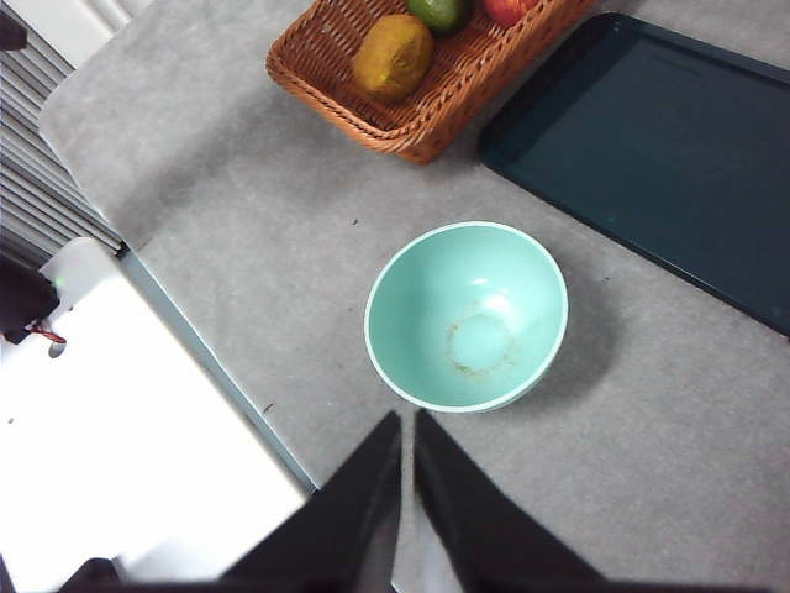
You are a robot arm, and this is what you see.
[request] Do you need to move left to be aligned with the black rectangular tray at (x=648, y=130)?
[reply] No.
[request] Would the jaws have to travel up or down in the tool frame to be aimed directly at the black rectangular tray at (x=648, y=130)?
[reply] Up.
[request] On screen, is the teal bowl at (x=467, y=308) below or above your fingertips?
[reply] Above.
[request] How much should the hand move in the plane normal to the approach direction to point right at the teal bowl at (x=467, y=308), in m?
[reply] 0.042m to the right, then 0.074m down.
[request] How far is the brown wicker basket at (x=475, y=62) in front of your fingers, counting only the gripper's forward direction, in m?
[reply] 0.320m.
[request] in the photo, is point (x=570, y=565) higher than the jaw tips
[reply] No.
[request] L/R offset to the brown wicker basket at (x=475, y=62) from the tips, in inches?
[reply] 1.9in to the right.
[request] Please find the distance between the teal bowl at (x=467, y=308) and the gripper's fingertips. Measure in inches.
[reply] 10.3in.
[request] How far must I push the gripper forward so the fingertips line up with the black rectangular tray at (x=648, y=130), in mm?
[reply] 304mm.
